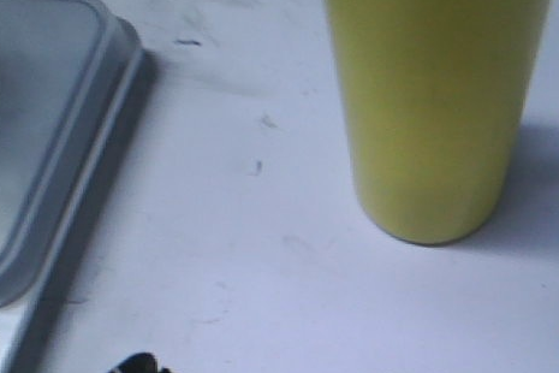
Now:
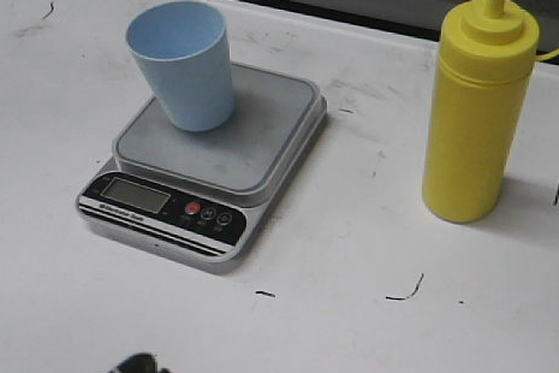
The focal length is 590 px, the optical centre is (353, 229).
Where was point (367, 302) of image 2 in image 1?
out of view
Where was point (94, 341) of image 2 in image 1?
out of view
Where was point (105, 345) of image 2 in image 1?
out of view
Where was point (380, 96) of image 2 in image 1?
[249, 2]
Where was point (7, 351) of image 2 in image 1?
out of view
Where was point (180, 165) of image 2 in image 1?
out of view
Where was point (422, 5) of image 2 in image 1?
out of view
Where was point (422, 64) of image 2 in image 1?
out of view
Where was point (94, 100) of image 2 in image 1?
out of view
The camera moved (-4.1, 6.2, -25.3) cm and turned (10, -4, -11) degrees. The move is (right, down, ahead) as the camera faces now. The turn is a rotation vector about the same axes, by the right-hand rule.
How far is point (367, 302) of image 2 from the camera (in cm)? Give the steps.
In image 1: out of view, so can't triangulate
Depth: about 44.9 cm
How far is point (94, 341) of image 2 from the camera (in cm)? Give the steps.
In image 1: out of view, so can't triangulate
Depth: about 43.1 cm
